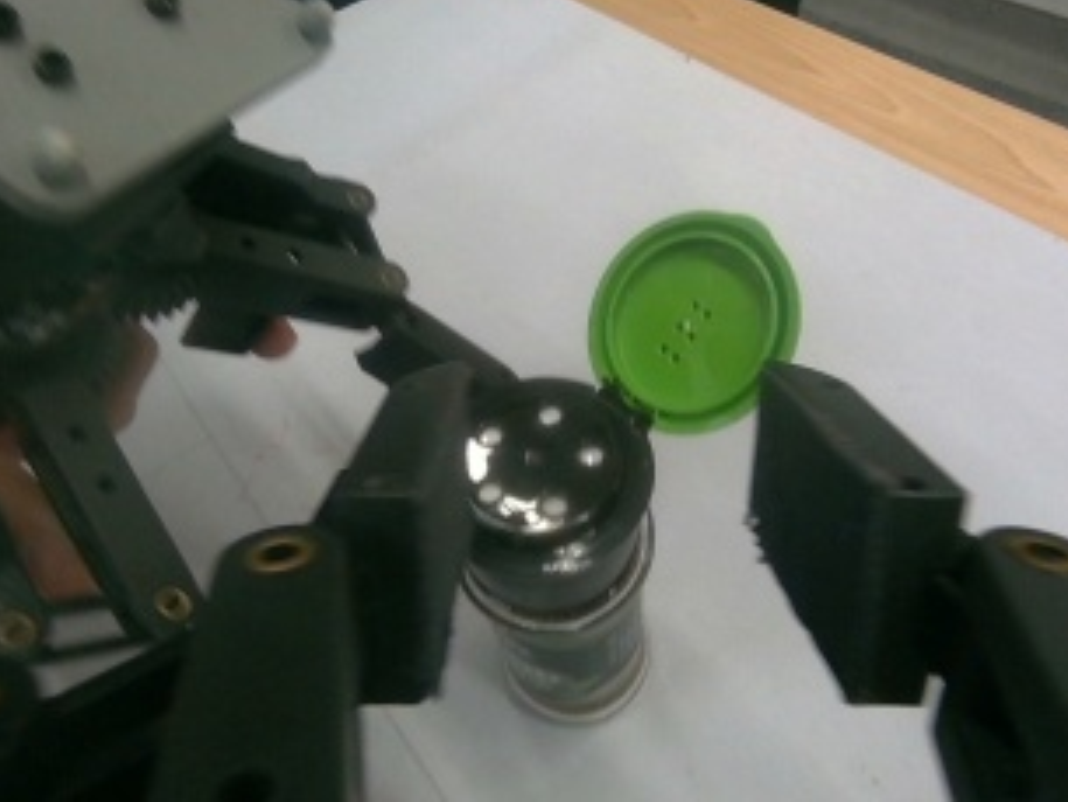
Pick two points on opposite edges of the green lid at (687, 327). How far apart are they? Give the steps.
Actual size ≈ 3.8 cm
Opposite edges: (622, 393), (773, 242)
Apparent size = sqrt((773 - 622)^2 + (393 - 242)^2) = 214 px
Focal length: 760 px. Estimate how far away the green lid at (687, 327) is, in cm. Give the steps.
Distance from the camera = focal length * actual size / apparent size = 760 * 3.8 / 214 = 13.5 cm
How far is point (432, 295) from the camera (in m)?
0.31
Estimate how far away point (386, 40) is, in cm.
43.4
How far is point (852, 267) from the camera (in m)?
0.30
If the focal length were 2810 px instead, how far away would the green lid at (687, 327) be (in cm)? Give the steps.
Distance from the camera = focal length * actual size / apparent size = 2810 * 3.8 / 214 = 49.9 cm
